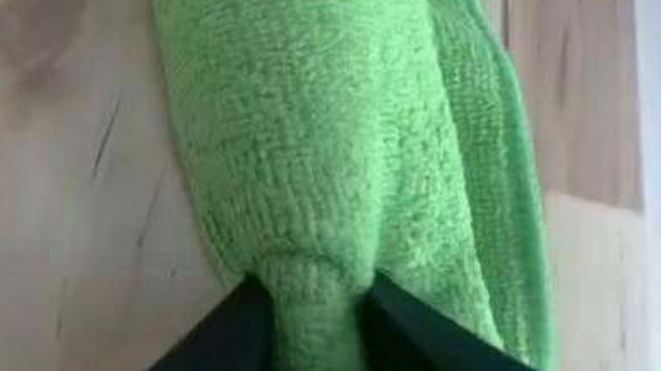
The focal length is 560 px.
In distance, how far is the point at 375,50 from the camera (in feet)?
0.357

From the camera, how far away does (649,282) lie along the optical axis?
0.126 m

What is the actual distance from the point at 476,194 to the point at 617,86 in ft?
0.152

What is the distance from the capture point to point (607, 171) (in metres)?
0.127

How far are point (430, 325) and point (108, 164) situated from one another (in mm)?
55

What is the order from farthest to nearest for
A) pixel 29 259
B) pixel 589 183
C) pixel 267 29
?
pixel 589 183 → pixel 267 29 → pixel 29 259

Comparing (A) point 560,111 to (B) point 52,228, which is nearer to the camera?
(B) point 52,228

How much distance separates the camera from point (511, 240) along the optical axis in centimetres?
11.4

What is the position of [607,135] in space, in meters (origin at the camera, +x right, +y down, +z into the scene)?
(0.059, -0.011, 0.129)

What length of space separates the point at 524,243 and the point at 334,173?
0.043 meters

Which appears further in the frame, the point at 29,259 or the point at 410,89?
the point at 410,89

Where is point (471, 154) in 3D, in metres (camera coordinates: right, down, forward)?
(0.028, -0.006, 0.117)

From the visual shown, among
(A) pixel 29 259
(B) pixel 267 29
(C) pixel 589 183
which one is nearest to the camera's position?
(A) pixel 29 259

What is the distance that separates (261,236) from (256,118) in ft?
0.069

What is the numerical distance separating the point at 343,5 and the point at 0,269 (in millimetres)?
75

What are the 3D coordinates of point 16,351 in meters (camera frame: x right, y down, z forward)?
(-0.046, 0.024, 0.075)

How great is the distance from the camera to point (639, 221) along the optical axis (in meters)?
0.127

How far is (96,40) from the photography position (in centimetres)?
9.4

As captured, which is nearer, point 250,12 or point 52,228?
point 52,228

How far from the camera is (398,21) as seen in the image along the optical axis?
0.376 feet

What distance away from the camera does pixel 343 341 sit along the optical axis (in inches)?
3.55

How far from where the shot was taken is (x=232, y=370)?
67 millimetres

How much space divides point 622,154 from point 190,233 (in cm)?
9.6
